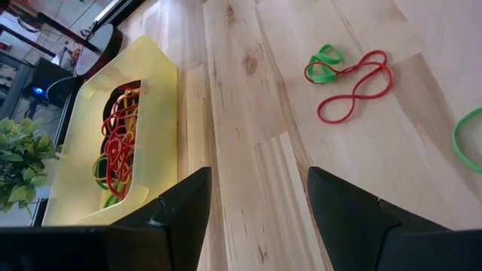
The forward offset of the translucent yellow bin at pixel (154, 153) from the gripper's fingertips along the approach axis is 15 centimetres.
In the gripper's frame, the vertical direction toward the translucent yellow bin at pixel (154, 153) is down.
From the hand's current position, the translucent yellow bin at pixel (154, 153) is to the left.
